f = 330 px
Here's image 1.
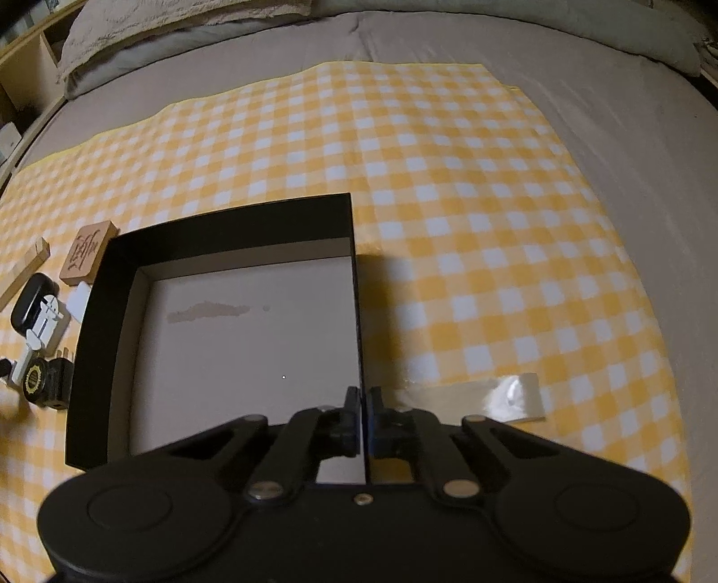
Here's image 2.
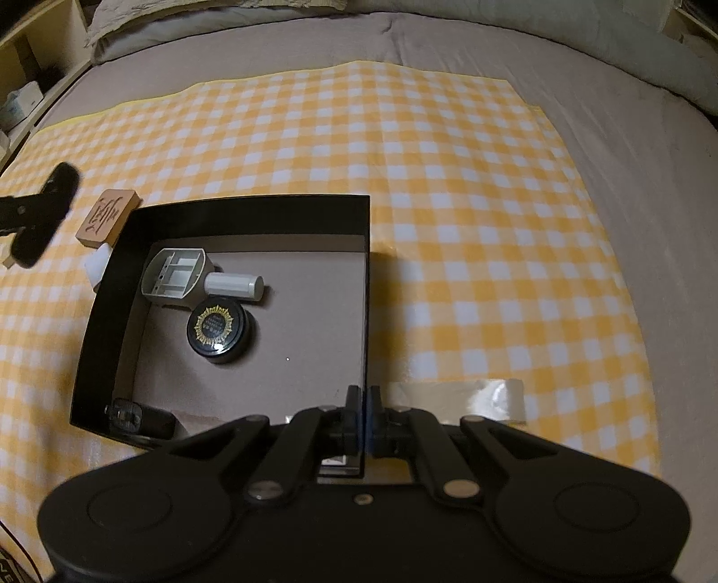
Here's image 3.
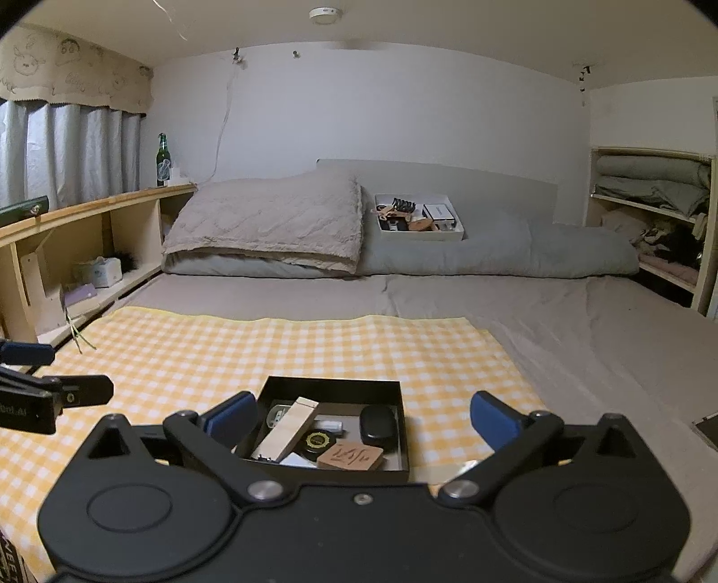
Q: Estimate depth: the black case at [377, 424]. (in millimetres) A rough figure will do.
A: The black case at [377, 424] sits about 443 mm away.
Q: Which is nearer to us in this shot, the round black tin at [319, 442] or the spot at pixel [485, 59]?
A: Going with the round black tin at [319, 442].
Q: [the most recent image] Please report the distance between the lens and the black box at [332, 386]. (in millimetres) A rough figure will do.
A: That's 485 mm.
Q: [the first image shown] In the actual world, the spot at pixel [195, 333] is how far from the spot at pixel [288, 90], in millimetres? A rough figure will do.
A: Approximately 353 mm.
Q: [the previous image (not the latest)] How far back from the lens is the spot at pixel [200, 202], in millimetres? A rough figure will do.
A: Around 218 mm.
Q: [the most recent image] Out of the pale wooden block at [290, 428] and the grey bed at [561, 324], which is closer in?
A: The pale wooden block is nearer.
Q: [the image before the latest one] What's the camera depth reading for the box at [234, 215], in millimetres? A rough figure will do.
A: The camera is 234 mm from the box at [234, 215].
